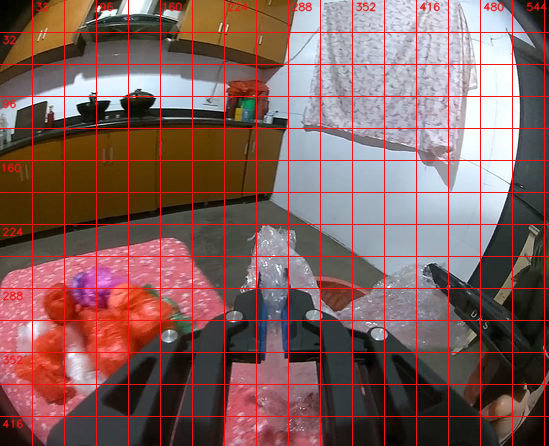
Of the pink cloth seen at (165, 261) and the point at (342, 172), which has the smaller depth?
pink cloth seen at (165, 261)

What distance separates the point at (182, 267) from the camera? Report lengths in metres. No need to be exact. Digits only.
0.4

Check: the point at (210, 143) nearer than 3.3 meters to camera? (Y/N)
Y

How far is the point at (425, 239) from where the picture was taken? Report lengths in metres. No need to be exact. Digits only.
1.1

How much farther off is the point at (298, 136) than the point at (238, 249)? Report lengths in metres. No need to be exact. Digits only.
0.4

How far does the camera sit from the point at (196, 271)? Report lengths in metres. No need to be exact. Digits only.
0.4

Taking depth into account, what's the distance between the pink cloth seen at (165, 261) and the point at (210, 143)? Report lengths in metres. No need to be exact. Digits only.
1.4

